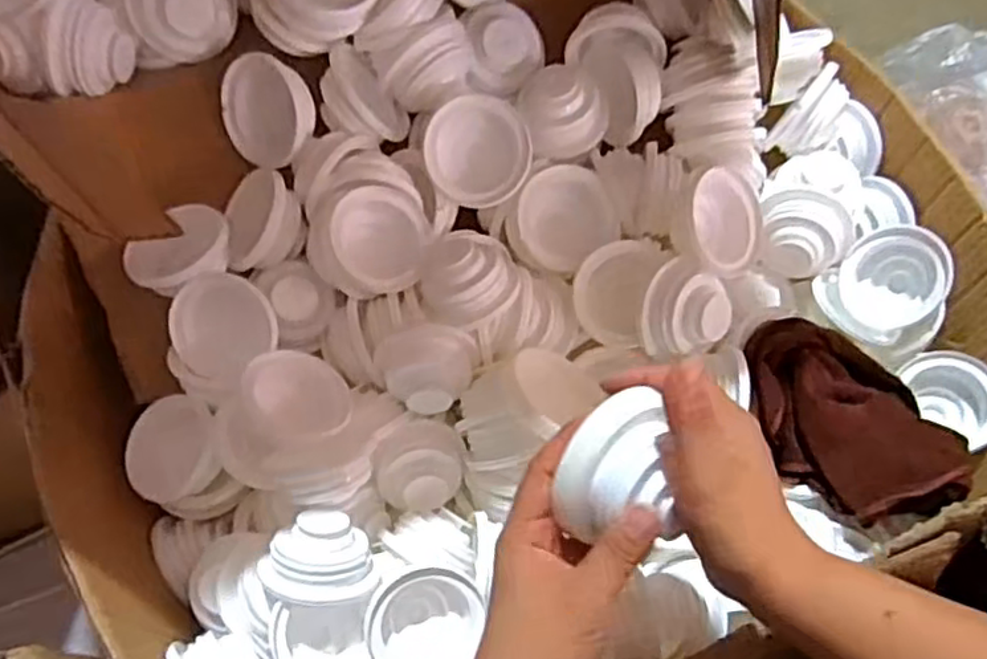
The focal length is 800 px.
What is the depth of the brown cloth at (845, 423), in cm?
53.7
